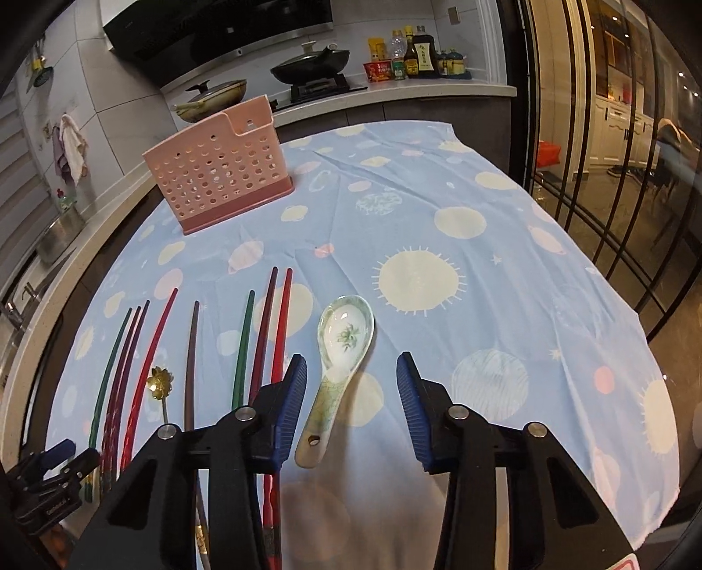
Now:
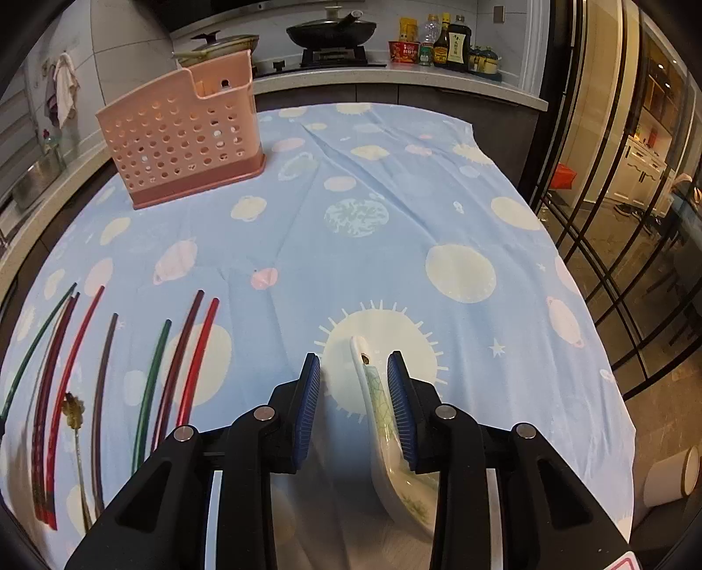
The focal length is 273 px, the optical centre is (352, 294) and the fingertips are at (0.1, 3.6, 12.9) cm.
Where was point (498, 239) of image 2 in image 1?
[484, 199]
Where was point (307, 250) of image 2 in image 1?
[350, 229]
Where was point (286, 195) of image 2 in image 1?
[321, 200]
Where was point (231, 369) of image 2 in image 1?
[314, 306]
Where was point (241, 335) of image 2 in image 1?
[317, 285]
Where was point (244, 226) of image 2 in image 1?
[296, 224]
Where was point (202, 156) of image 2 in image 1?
[245, 181]
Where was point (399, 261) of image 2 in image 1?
[415, 223]
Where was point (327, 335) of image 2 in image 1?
[379, 271]
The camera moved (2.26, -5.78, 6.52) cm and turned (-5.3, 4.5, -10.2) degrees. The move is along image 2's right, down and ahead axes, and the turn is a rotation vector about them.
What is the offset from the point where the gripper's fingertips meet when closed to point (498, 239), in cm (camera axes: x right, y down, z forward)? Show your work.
Match in image 1: (484, 199)
Lens distortion: too large to triangulate
Depth by eye ≈ 19.6 cm
Right of the camera ≈ 11.8 cm
Down from the camera ≈ -4.5 cm
Offset = (right, down, depth) − fingertips = (11.8, -4.5, 19.6) − (0.1, 3.6, 12.9) = (11.7, -8.1, 6.7) cm
Would closing now pinch that exact spot? no
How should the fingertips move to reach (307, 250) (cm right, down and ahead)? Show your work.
Match in image 1: (350, 229)
Lens distortion: small
Without the rotation = (350, 229) rotated by (5.3, -4.5, 10.2) degrees = (342, 200)
Parallax in y = 200 − 250 = -50 px
Pixels from centre = 200 − 294 = -94 px
Depth = (focal length × move down − pixels from centre × move ahead) ÷ parallax = (273 × (-5.78) − (-94) × 6.52) ÷ (-50) = (-1577.94 − (-612.88)) ÷ (-50) = -965.06 ÷ (-50) = 19.3 cm
Right of the camera = (x − centre x) × depth ÷ focal length = (307 − 352) × 19.3 ÷ 273 = -3.2 cm
Down from the camera = (y − centre y) × depth ÷ focal length = (250 − 294) × 19.3 ÷ 273 = -3.1 cm
Offset = (right, down, depth) − fingertips = (-3.2, -3.1, 19.3) − (0.1, 3.6, 12.9) = (-3.3, -6.7, 6.4) cm
Would closing now pinch that exact spot? no
